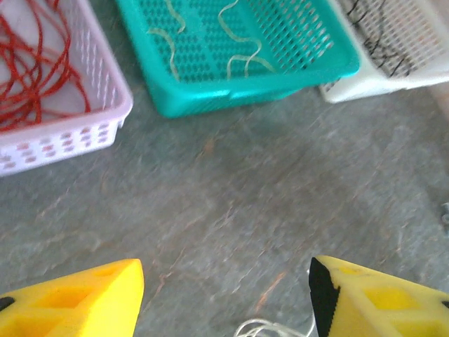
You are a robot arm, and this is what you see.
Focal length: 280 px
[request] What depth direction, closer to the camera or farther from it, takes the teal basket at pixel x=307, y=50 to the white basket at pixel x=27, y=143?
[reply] Closer.
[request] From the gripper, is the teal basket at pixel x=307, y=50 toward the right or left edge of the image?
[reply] Right.
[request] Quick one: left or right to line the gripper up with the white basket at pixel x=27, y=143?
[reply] Left.
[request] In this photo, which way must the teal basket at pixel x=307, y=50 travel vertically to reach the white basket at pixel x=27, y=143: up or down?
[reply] Down.
